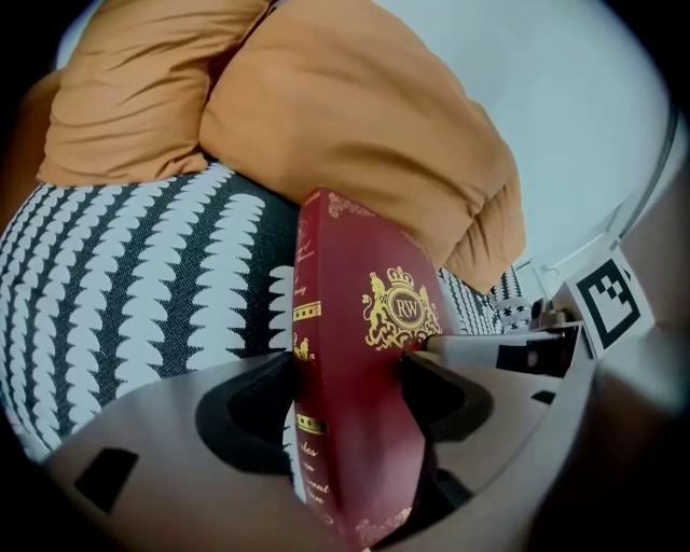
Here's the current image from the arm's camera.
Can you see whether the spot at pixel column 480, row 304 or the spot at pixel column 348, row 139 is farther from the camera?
The spot at pixel column 480, row 304.
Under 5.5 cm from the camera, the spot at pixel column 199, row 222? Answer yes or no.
No.
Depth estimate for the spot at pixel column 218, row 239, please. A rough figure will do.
14 cm.
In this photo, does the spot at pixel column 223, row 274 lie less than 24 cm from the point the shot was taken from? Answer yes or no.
Yes.
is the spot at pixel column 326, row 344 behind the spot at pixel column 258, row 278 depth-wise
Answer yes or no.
No.
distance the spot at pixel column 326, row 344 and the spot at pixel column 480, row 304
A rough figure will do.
65 cm.
